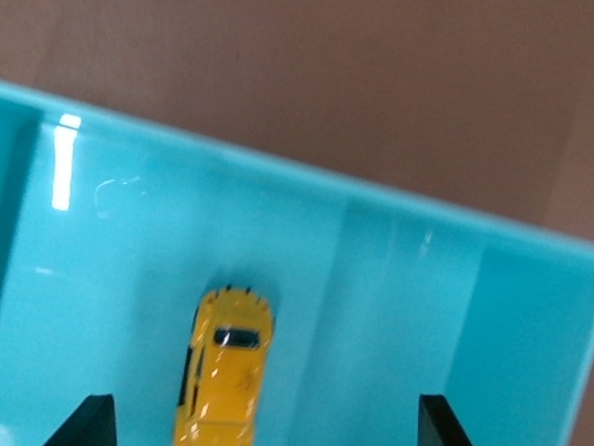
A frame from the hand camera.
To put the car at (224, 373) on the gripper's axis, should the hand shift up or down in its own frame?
down
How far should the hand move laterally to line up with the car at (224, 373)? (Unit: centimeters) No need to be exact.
left by 3 cm
